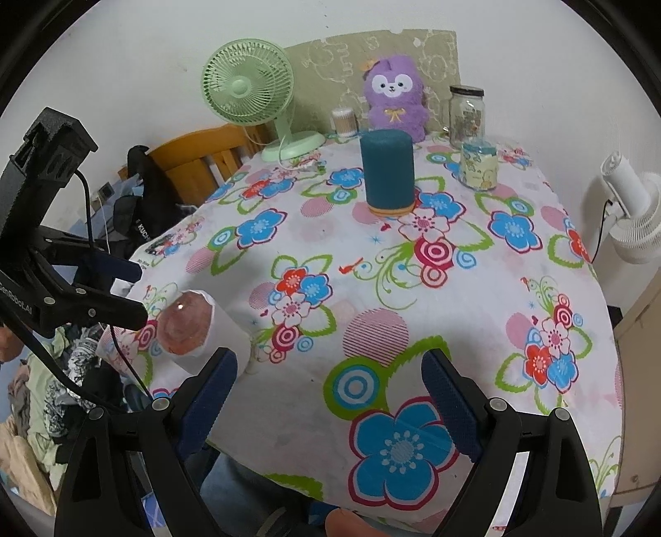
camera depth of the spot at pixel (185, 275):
34.5 cm
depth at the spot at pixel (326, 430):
17.4 cm
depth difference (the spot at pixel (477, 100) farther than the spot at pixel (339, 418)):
15.2 cm
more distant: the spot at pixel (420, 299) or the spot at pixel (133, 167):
the spot at pixel (133, 167)
